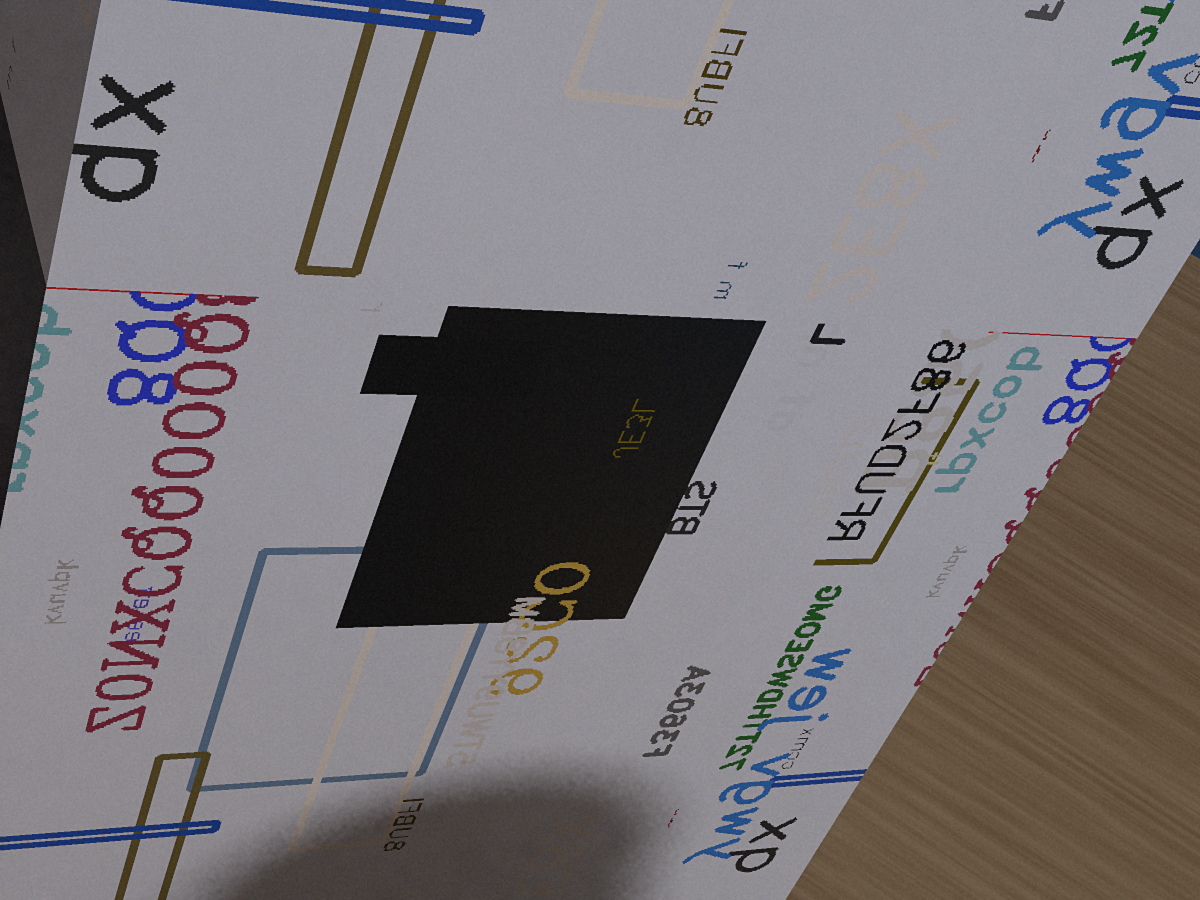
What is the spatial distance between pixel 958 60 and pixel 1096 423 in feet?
1.192

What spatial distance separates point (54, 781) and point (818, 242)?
4.83 inches

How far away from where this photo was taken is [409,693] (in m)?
0.274

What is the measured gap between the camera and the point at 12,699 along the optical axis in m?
0.248

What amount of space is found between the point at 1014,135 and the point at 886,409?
0.044 meters

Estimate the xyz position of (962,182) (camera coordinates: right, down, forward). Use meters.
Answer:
(0.044, -0.033, 0.241)

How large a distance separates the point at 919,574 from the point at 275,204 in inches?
5.06

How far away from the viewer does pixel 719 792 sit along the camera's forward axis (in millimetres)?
320

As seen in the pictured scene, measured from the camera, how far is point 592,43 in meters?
0.208

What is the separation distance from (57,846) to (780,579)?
0.108 meters

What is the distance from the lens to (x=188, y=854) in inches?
11.13

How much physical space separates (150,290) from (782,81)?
0.073 meters

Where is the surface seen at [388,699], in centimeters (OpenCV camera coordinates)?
(-2.9, 3.5, 27.4)

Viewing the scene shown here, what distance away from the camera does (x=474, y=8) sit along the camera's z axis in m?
0.200

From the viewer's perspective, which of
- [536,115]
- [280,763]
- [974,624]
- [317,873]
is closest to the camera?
[536,115]

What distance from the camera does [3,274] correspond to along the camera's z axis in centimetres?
22.7

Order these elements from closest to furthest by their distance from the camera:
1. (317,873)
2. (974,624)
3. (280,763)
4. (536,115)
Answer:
1. (536,115)
2. (280,763)
3. (317,873)
4. (974,624)

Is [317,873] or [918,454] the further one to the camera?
[317,873]

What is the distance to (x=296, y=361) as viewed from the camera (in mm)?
225

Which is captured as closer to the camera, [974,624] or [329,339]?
[329,339]

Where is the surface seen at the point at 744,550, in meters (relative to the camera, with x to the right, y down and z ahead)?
(0.020, 0.014, 0.278)

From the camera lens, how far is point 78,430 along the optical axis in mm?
221

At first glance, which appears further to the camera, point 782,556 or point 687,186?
point 782,556
